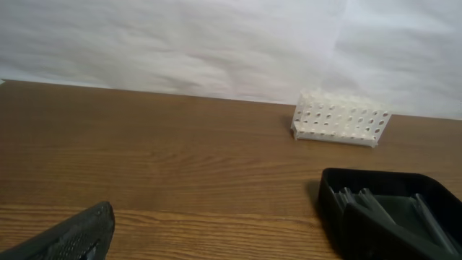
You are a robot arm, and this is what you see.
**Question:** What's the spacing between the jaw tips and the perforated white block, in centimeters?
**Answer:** Roughly 43.2 cm

